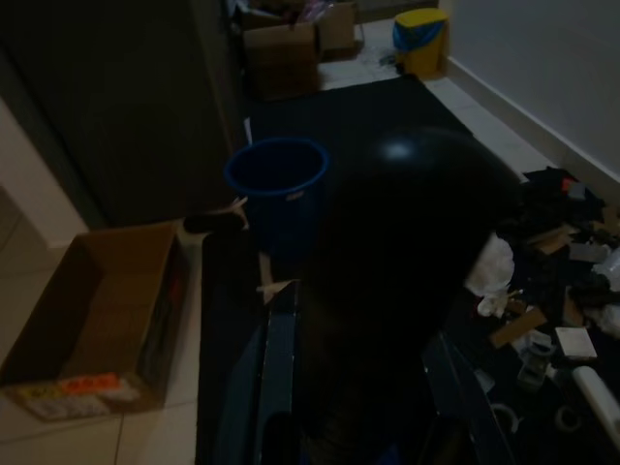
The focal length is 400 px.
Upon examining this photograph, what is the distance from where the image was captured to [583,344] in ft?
2.73

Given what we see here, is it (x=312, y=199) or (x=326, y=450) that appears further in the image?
(x=312, y=199)

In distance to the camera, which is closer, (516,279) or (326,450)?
(326,450)

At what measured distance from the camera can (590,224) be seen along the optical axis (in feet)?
3.58

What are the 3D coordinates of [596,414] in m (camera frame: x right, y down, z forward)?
(0.443, 0.283, 0.615)

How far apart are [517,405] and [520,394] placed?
25 mm

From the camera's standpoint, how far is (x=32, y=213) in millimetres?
1062

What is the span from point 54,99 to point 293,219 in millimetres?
671

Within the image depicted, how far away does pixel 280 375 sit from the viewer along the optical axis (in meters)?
0.07

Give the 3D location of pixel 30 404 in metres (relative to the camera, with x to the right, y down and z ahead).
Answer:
(-0.566, 0.344, 0.790)

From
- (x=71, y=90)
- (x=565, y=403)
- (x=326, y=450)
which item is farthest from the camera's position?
(x=71, y=90)

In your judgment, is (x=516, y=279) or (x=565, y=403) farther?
(x=516, y=279)

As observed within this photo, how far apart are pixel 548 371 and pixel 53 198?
126.0 centimetres

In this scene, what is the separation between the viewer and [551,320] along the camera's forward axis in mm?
895

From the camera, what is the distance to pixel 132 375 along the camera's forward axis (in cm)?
74.5

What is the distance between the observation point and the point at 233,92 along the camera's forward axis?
3.766 feet

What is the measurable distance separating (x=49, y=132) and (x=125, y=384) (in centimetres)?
71.5

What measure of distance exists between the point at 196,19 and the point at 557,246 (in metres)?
1.10

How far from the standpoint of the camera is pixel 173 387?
881 mm

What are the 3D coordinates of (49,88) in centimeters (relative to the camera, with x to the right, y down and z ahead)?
(-64.8, -35.6, 96.9)

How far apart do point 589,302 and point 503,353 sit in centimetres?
23.3

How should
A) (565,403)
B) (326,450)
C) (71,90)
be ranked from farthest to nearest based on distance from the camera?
1. (71,90)
2. (565,403)
3. (326,450)

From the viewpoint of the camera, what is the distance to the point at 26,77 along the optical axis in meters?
0.94
